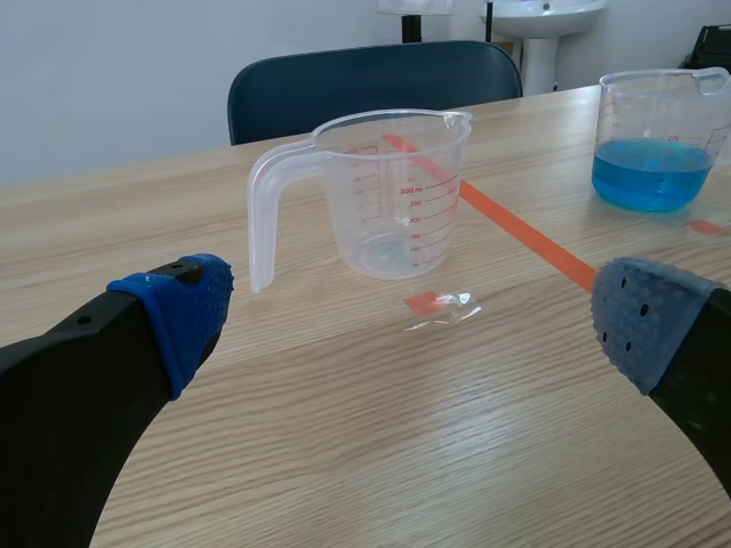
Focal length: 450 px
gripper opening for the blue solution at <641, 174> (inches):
2.1
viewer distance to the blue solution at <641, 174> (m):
0.320
